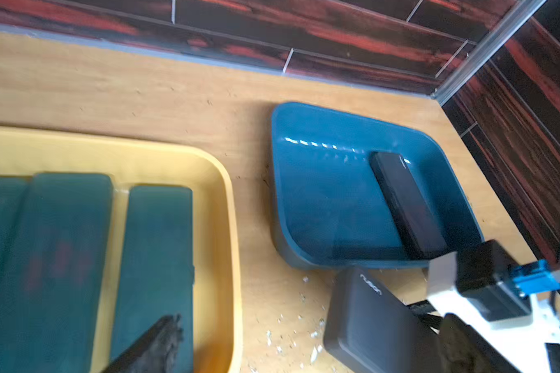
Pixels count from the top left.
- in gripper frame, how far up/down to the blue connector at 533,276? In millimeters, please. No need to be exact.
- Down by 25 millimeters.
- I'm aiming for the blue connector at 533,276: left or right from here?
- Right.
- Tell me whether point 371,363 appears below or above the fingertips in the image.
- Below.
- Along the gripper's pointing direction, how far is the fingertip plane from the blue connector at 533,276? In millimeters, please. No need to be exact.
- 45 millimeters.
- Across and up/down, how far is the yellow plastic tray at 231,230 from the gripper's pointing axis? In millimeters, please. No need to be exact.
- Left by 74 millimeters / down by 96 millimeters.
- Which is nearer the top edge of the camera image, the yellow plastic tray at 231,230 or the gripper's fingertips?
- The yellow plastic tray at 231,230.
